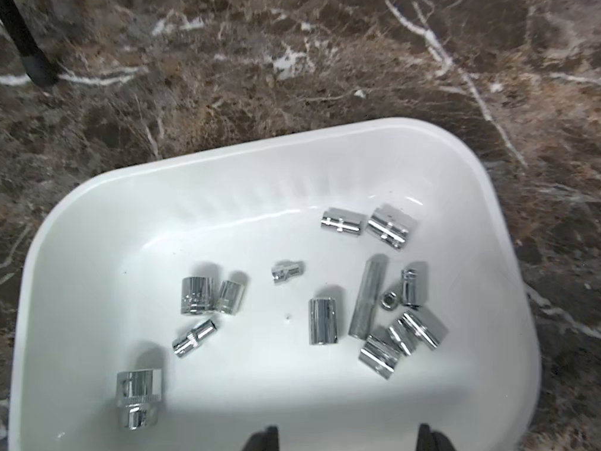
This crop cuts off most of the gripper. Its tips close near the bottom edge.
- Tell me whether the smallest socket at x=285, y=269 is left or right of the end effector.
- Left, no doubt.
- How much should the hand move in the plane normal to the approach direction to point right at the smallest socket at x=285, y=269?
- Move the gripper 3.8 cm left and 5.5 cm down.
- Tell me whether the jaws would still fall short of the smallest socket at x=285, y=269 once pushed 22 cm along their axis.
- No.
